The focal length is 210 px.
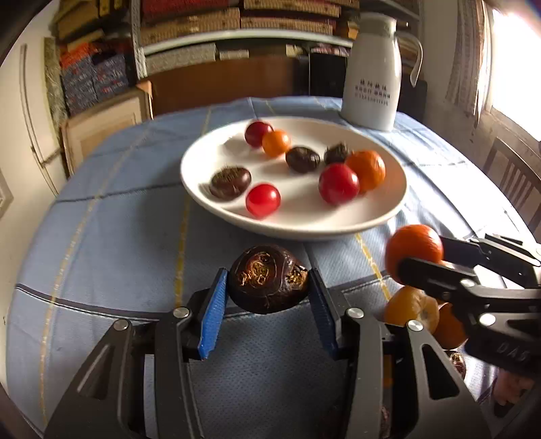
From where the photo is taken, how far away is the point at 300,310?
0.433 ft

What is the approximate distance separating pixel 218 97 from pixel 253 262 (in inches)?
44.42

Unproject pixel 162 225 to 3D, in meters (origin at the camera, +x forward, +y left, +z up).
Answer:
(0.190, 0.106, -0.003)

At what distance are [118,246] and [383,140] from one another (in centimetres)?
46.8

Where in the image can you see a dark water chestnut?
[269,284]

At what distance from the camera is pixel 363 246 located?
17.1 cm

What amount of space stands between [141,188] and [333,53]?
4.304ft

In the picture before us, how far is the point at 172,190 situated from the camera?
232 mm

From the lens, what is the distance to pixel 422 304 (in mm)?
91

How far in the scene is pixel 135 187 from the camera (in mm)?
238

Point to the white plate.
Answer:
(294, 226)

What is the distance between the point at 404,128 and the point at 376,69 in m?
0.201

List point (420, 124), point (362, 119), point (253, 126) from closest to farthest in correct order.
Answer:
point (253, 126) < point (362, 119) < point (420, 124)

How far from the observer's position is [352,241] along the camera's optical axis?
0.175 metres

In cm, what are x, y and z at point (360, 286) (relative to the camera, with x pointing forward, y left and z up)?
(14.4, -7.2, -5.0)

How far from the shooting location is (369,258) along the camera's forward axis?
0.531ft

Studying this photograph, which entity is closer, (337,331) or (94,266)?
(337,331)

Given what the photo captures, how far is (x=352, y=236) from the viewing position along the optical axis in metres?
0.179

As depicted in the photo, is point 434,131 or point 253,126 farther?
point 434,131
